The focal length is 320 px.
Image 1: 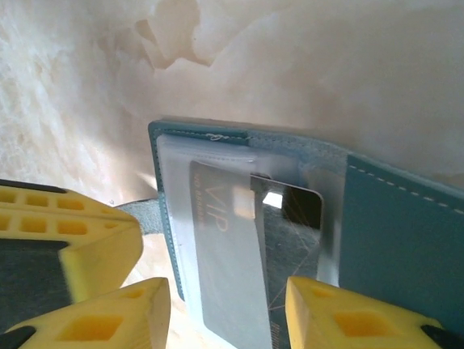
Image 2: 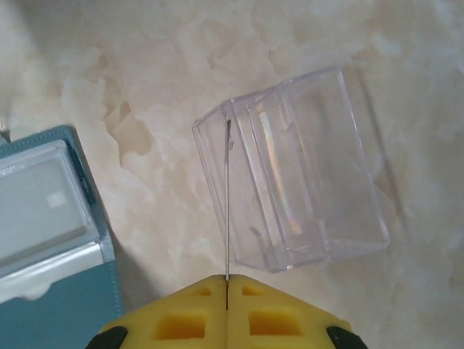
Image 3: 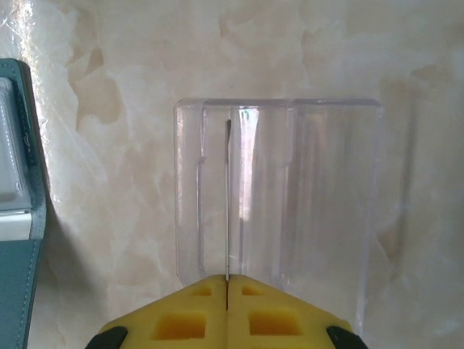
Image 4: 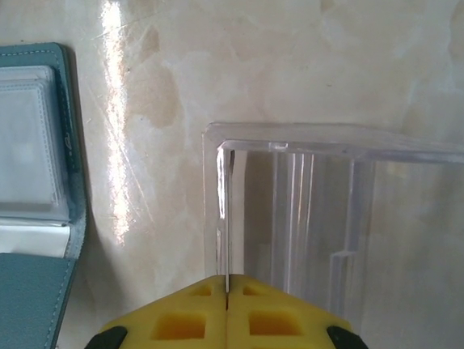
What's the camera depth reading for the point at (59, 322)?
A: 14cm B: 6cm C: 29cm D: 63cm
A
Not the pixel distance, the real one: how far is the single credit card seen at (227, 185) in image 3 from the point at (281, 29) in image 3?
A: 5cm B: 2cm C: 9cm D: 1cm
C
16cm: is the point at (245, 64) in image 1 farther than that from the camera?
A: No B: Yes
A
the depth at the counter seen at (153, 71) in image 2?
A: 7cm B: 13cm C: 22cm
C
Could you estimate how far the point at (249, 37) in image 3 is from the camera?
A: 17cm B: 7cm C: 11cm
A
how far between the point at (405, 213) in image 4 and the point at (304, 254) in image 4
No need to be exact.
4cm
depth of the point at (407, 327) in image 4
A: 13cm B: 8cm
A
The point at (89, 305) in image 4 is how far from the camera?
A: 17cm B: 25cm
A
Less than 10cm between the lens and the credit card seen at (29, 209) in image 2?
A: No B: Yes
A
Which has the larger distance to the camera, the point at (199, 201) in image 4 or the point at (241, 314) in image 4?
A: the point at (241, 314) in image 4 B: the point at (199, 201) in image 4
B
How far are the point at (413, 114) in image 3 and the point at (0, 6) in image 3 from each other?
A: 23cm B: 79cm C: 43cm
A
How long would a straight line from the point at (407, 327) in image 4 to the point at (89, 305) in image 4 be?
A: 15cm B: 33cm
A
